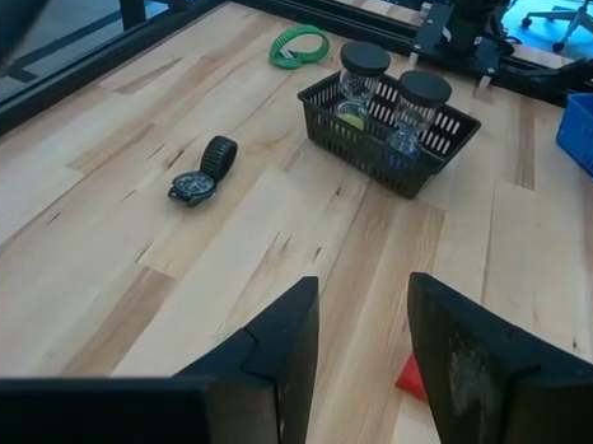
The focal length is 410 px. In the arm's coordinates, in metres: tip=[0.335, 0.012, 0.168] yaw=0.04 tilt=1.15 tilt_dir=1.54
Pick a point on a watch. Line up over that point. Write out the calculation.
Watch: at (192, 190)
Spot straight below the gripper: below the picture
Offset right in the picture: about -0.102 m
Offset up in the picture: about 0.197 m
Picture right, in the arm's axes = (cos(yaw), sin(yaw)) = (cos(0.04), sin(0.04)) = (0.999, 0.040)
Picture up, in the arm's axes = (-sin(yaw), cos(yaw)) = (-0.040, 0.999)
Move = offset right * picture right + offset up * picture up = -0.102 * (0.999, 0.040) + 0.197 * (-0.040, 0.999) = (-0.110, 0.193) m
New position = tip + move = (0.335, 0.012) + (-0.110, 0.193) = (0.225, 0.205) m
Distance to move = sqrt((-0.110)^2 + 0.193^2) = 0.222 m
Already lined up (within 0.02 m)? 0.222 >= 0.02, so no
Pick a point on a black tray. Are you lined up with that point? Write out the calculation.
Black tray: at (401, 172)
Spot straight below the gripper: below the picture
Offset right in the picture: about 0.078 m
Offset up in the picture: about 0.236 m
Picture right, in the arm's axes = (cos(yaw), sin(yaw)) = (cos(0.04), sin(0.04)) = (0.999, 0.040)
Picture up, in the arm's axes = (-sin(yaw), cos(yaw)) = (-0.040, 0.999)
Move = offset right * picture right + offset up * picture up = 0.078 * (0.999, 0.040) + 0.236 * (-0.040, 0.999) = (0.068, 0.239) m
New position = tip + move = (0.335, 0.012) + (0.068, 0.239) = (0.403, 0.251) m
Distance to move = sqrt(0.068^2 + 0.239^2) = 0.248 m
Lined up (within 0.02 m)? 0.248 >= 0.02, so no
